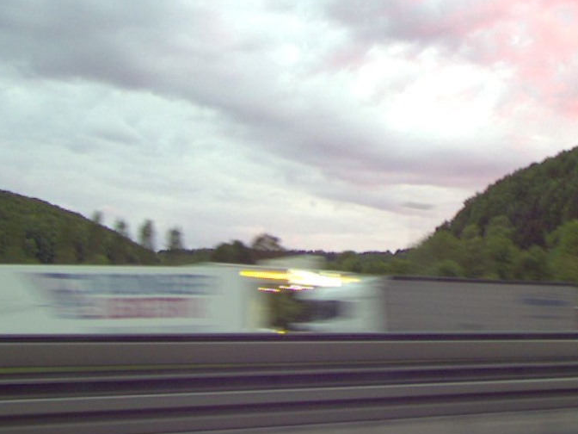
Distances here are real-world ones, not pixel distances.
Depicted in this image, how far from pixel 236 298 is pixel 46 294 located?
25.8ft

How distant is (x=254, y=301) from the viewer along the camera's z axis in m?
36.2

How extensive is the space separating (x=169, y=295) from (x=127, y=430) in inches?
1106

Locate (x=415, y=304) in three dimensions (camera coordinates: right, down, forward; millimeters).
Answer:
(6086, 4020, 40207)

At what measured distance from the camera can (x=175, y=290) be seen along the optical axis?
34638mm

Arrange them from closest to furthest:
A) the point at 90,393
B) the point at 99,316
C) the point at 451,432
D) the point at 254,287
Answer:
the point at 90,393 → the point at 451,432 → the point at 99,316 → the point at 254,287

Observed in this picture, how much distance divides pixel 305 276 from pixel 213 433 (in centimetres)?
4873

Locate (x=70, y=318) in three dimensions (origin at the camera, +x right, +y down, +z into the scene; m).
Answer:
(-8.37, 3.75, 32.54)

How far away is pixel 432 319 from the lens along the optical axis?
40644 mm

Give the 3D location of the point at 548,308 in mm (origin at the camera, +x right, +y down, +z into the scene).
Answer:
(13794, 4686, 44290)

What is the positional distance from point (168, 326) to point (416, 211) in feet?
41.0

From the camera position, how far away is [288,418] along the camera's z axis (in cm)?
743

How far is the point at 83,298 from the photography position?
32850mm

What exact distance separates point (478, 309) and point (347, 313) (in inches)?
312

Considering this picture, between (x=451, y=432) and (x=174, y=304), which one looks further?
(x=174, y=304)

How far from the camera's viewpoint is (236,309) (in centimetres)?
3577

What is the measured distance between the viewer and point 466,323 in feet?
136

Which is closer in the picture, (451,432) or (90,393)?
(90,393)

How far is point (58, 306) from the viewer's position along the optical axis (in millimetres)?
32399

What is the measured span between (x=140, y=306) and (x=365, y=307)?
10639 mm

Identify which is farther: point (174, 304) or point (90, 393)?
point (174, 304)

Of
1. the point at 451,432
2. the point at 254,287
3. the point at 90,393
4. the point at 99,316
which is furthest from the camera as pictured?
the point at 254,287

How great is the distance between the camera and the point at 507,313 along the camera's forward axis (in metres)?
43.0
